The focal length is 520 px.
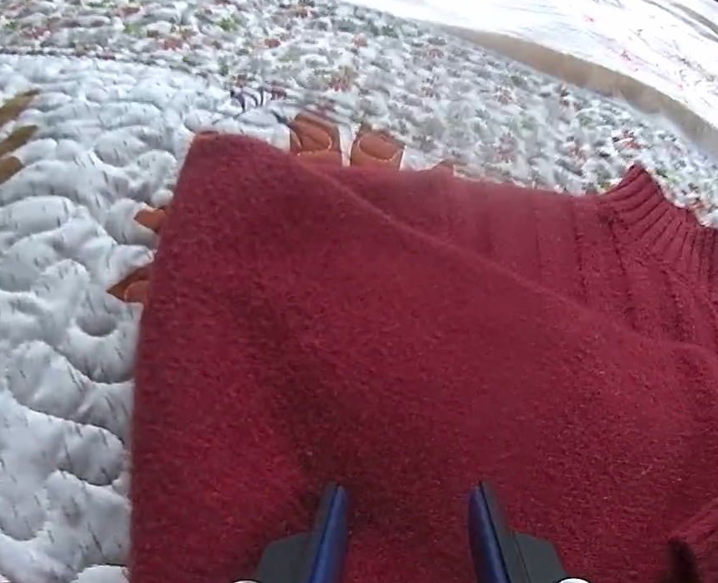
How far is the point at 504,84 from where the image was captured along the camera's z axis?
0.329m

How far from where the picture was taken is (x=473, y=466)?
0.130 meters

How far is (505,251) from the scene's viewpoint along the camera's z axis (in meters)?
0.204

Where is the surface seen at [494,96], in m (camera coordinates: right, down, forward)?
(0.086, -0.131, 0.314)

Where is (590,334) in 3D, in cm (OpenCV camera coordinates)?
(8.5, 1.4, 17.5)

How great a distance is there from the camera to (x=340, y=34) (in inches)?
12.14

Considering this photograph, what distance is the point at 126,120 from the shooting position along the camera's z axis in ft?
0.635

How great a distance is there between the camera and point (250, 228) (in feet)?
0.510

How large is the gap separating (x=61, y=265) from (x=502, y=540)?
150 millimetres

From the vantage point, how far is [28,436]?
0.383 feet

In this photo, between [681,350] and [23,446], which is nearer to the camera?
[23,446]

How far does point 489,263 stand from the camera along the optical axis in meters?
0.183

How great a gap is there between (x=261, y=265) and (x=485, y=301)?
0.074 m

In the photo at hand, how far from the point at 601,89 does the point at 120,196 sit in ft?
1.210

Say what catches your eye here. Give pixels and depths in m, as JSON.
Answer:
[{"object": "red knit sweater", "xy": [450, 363], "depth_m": 0.147}]

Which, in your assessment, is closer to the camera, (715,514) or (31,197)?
(715,514)

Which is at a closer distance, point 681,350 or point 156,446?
point 156,446

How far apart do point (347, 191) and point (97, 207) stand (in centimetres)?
8.9
